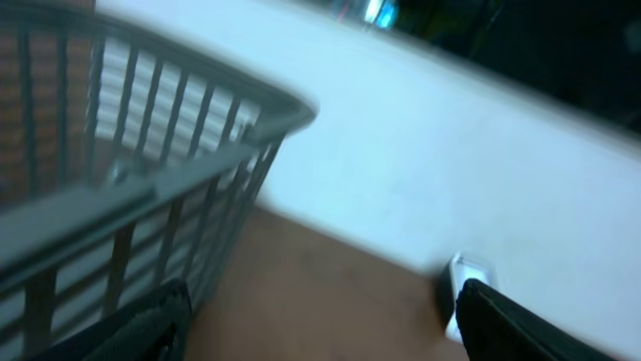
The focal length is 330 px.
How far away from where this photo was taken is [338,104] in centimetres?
57.6

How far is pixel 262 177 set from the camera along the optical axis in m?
0.317

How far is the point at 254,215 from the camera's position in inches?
24.36

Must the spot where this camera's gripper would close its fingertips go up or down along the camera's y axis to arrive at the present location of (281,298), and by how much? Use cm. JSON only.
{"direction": "down", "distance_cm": 13.5}

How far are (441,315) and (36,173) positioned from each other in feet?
2.047

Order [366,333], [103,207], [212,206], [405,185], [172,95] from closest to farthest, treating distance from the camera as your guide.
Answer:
[103,207], [212,206], [172,95], [366,333], [405,185]

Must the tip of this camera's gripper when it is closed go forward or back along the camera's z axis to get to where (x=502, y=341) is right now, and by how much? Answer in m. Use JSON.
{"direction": "back", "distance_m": 0.022}

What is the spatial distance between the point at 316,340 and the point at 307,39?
1.518ft

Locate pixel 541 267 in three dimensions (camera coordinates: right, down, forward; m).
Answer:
(0.425, 0.168, 0.628)

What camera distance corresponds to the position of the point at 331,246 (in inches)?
24.63

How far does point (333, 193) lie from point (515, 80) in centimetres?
46.1

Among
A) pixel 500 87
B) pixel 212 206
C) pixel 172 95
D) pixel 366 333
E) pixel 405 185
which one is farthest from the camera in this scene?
pixel 405 185

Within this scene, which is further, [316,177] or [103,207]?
[316,177]

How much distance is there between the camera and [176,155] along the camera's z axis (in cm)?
40.6

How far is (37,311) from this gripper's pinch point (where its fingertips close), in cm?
10.8

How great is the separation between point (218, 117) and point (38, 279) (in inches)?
11.30

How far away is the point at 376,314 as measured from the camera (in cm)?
51.0

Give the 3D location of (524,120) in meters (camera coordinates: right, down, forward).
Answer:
(0.337, -0.101, 0.540)

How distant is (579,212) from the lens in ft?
1.902

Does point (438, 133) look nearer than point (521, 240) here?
Yes

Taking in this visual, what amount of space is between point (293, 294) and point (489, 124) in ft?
1.392

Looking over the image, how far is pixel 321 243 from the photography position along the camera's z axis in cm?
62.1

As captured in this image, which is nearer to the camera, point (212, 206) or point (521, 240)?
point (212, 206)

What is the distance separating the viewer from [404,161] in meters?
0.595

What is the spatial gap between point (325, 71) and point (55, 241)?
20.35 inches

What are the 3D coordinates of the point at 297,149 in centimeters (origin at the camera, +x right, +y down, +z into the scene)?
(-4.7, -5.9, 61.9)

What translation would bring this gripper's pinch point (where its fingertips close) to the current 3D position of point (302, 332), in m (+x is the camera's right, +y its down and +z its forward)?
(-0.025, 0.166, 0.334)
